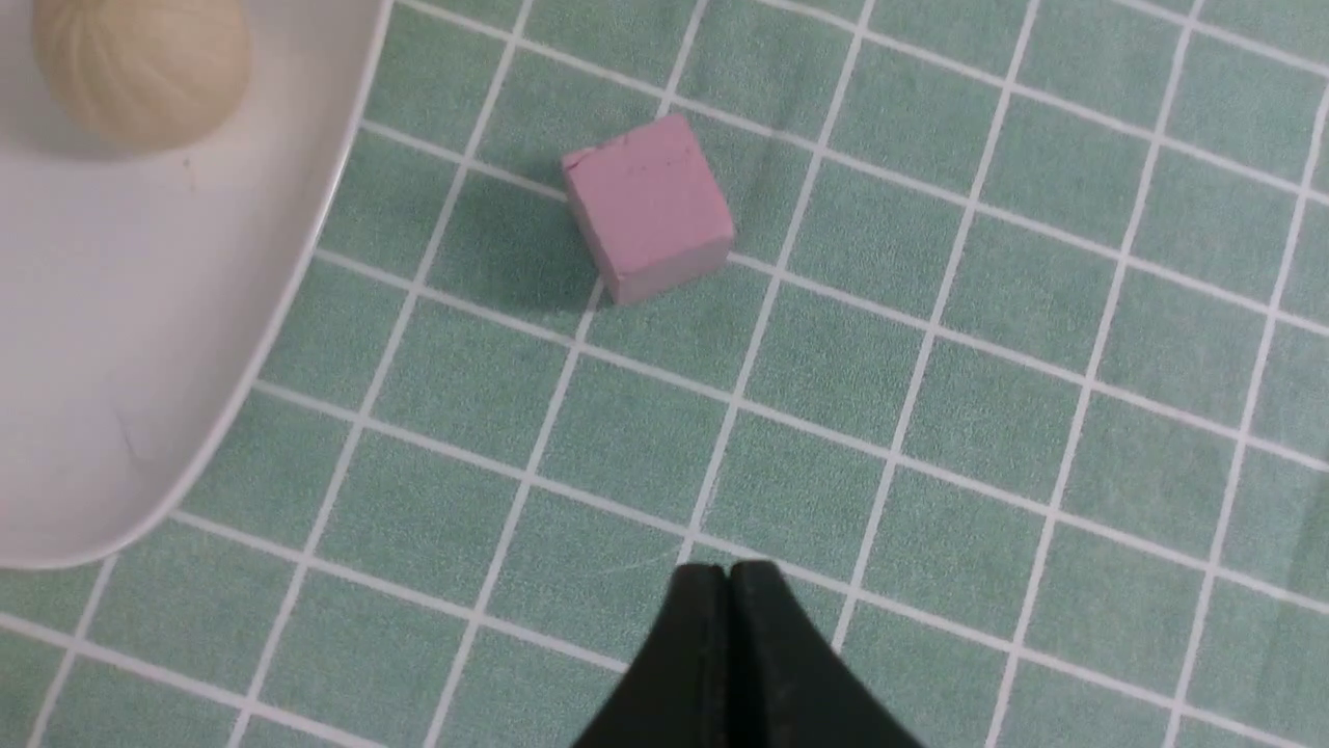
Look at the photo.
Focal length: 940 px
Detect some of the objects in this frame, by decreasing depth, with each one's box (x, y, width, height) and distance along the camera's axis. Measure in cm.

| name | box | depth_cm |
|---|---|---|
| white plate | [0, 0, 389, 568] | 25.9 |
| pink block | [563, 114, 171, 190] | 24.8 |
| beige round object | [32, 0, 218, 152] | 23.4 |

